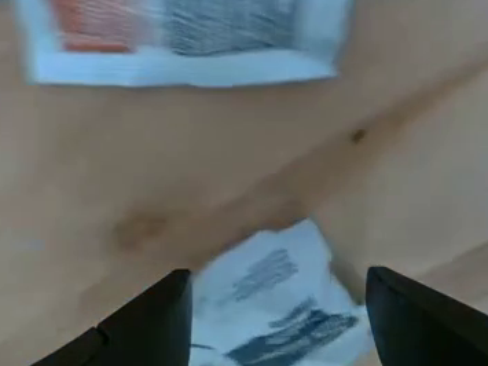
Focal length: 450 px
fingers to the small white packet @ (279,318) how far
1.8 centimetres
